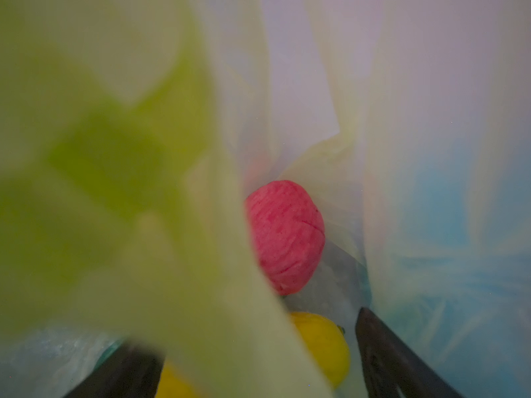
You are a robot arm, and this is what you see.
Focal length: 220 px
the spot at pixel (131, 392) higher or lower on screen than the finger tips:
lower
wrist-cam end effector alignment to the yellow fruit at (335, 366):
1.8 in to the right; 2.3 in down
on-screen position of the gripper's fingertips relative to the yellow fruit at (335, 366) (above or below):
above
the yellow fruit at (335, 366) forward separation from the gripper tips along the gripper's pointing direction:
0.5 in
